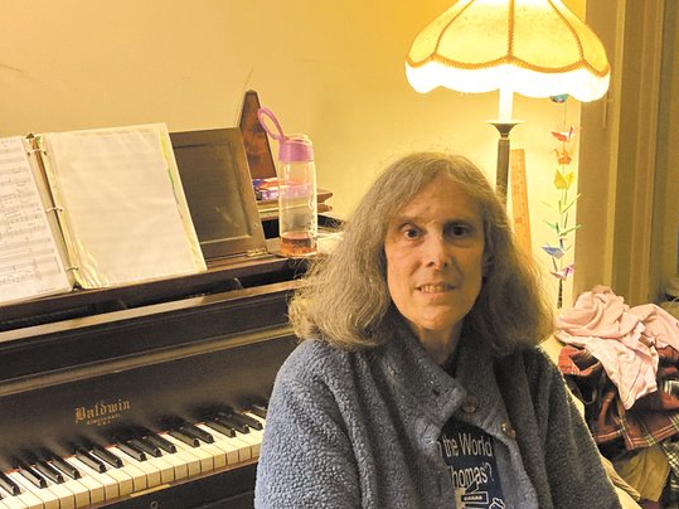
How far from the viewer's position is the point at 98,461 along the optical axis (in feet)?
5.97

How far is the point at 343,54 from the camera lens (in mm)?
3198

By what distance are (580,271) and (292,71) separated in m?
1.29

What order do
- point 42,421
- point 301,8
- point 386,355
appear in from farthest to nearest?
1. point 301,8
2. point 42,421
3. point 386,355

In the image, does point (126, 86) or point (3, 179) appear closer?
point (3, 179)

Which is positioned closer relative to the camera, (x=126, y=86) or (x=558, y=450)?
(x=558, y=450)

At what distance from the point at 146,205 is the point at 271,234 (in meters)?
0.53

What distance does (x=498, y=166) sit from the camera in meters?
2.84

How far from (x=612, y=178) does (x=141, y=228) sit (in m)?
2.38

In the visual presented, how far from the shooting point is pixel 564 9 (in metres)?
2.68

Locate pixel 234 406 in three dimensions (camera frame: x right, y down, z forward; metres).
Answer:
(-0.22, 0.32, 2.07)

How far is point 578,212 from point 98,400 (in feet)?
6.81

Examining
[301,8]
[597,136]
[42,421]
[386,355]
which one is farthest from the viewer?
[597,136]

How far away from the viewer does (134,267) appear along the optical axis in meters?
1.97

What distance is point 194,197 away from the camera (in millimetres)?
2165

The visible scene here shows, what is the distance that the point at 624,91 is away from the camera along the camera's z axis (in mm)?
3998

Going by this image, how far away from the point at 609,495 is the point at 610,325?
1.46 meters

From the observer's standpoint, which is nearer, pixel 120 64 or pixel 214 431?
pixel 214 431

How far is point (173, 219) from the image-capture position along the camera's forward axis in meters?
2.06

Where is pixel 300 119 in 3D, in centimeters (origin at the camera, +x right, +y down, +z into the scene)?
(-12, -42, 316)

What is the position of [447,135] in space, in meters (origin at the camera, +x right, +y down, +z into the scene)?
(0.36, -0.39, 3.35)

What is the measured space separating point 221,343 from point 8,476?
500 mm

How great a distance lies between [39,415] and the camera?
1798 millimetres
